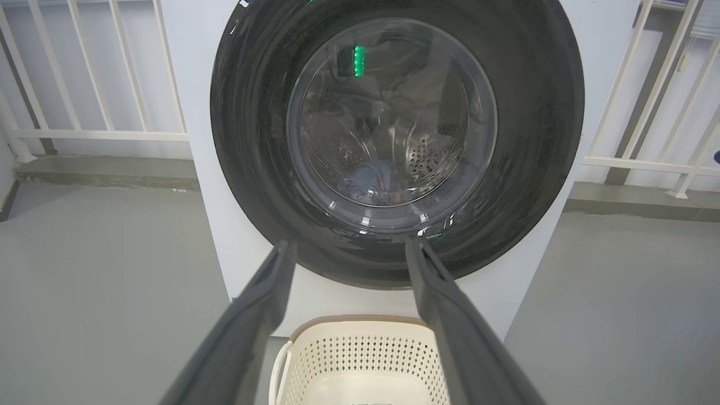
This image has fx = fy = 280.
What's the depth of pixel (x=93, y=378) in this frame in centimetres? Round it.
Answer:
50 centimeters
Find the depth of the clothes at (x=382, y=185). Answer in centimetres. Round it.
Answer:
43 centimeters
Based on this photo, what's the distance between the clothes at (x=382, y=185) and pixel (x=93, y=378) in centimetres? Round it.
Answer:
67 centimeters
Which lies at the greater depth: pixel (x=222, y=96) or pixel (x=84, y=124)?
Answer:
pixel (x=84, y=124)
Could you estimate how far pixel (x=211, y=85) is from the camera in centimetres? Round it.
Answer:
33 centimeters
i need the depth for pixel (x=179, y=165)
Answer in centimetres. Round it.
Answer:
110 centimeters
What's the camera's distance to pixel (x=624, y=87) in centimetres? Round it.
Answer:
104 centimeters
How much distance separates the camera from pixel (x=144, y=197) in centimetres? Round it.
Answer:
109 centimeters
